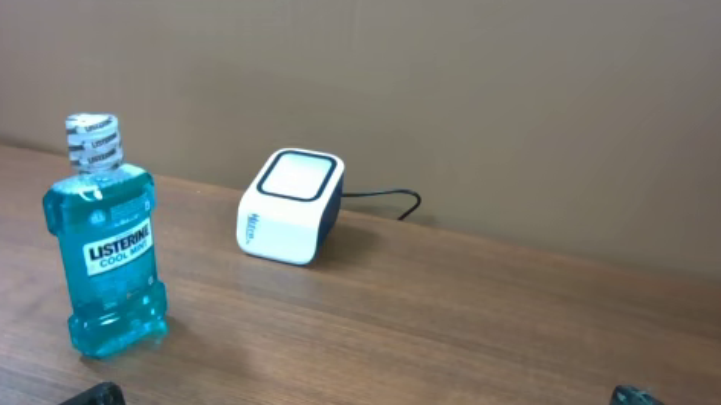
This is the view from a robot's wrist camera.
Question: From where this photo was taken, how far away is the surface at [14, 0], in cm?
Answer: 71.4 cm

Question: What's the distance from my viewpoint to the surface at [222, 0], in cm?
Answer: 63.7 cm

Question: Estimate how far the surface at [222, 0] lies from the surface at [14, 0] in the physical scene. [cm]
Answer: 32.6 cm

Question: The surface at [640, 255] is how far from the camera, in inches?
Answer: 23.8 in

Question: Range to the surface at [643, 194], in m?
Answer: 0.580 m

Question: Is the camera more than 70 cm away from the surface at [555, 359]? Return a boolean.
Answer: false

